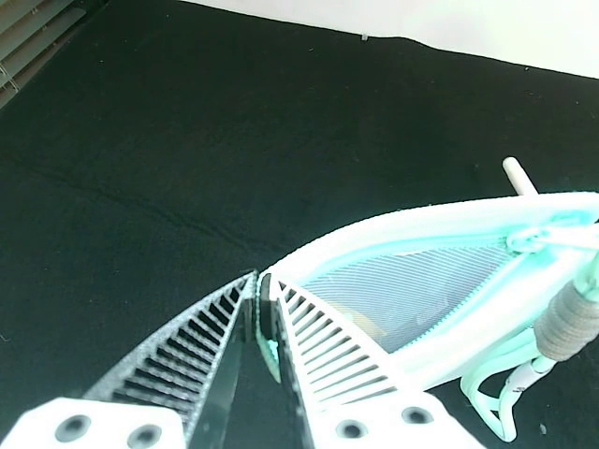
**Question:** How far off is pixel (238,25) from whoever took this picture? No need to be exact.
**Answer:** Approx. 546 millimeters

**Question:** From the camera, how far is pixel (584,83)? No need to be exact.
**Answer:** Approx. 495 millimeters

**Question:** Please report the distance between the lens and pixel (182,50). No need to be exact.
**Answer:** Approx. 528 millimeters

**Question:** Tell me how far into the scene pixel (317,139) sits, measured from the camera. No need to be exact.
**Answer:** Approx. 465 millimeters

